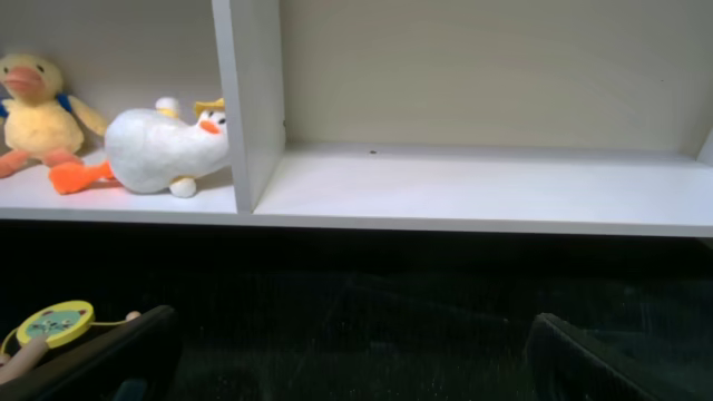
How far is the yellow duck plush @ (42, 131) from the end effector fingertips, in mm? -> 431
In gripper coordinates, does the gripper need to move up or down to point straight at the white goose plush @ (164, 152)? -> down
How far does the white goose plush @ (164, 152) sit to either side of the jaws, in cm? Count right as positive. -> -17.1
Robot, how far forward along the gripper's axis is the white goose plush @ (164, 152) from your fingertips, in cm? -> 22.5
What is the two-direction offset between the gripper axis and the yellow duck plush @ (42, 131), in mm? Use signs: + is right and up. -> -324, -37
